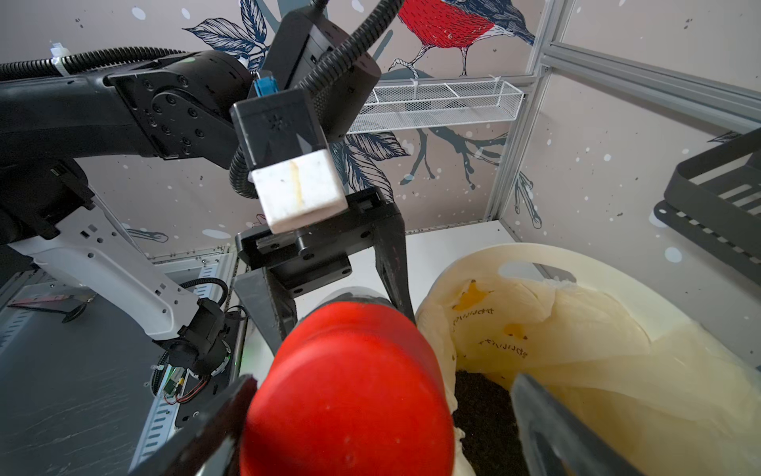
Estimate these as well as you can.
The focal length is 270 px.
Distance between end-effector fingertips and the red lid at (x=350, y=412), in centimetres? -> about 2.6 cm
